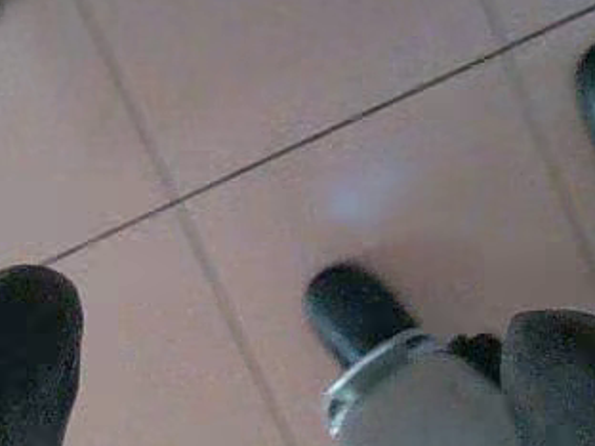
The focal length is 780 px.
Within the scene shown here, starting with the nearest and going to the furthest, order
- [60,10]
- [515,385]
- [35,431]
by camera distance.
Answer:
[35,431], [515,385], [60,10]

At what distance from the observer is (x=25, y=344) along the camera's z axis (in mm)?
80

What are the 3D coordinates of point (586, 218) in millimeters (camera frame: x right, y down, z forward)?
(235, -4, 651)

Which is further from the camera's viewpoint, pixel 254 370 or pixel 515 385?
pixel 254 370

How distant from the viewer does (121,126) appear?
2.116ft

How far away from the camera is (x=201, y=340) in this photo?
664 millimetres

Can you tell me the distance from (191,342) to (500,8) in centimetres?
37.3

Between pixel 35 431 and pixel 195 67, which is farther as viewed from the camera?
pixel 195 67

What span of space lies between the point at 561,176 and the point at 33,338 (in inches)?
24.25

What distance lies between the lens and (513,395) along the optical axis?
0.104 meters

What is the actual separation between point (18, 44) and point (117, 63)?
8.5 cm

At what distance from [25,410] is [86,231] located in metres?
0.601

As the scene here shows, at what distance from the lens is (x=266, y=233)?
25.75 inches

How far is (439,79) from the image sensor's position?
0.643 metres

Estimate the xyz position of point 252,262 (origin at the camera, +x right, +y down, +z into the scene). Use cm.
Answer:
(-4.0, 3.3, 65.7)

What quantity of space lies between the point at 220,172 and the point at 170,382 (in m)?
0.189

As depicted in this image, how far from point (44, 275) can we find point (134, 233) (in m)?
0.569

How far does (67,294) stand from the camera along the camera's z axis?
0.097m

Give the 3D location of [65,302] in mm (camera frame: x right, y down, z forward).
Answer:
(-29, 10, 95)

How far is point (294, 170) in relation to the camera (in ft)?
2.128

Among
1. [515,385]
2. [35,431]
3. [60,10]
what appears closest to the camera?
[35,431]

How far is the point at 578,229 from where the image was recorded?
2.138ft
